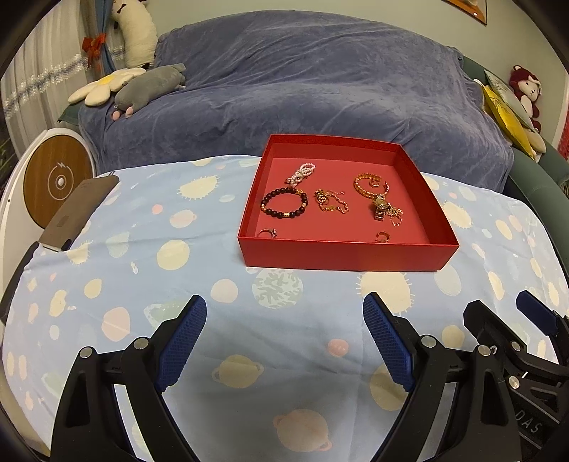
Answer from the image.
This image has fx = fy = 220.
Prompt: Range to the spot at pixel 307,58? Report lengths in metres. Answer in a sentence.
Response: From where the picture was taken, the spot at pixel 307,58 is about 0.812 metres away.

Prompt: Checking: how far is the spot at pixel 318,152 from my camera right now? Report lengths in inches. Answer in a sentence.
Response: In camera coordinates, the spot at pixel 318,152 has a depth of 14.6 inches.

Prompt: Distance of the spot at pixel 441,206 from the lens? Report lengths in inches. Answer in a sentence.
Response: The estimated depth of the spot at pixel 441,206 from the camera is 12.1 inches.

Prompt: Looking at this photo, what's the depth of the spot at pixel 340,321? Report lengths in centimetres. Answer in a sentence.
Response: The spot at pixel 340,321 lies at roughly 19.6 centimetres from the camera.

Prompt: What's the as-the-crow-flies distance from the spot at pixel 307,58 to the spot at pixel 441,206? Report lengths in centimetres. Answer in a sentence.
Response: From the spot at pixel 307,58 to the spot at pixel 441,206 it is 98.8 centimetres.

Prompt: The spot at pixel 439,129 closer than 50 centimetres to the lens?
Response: Nope

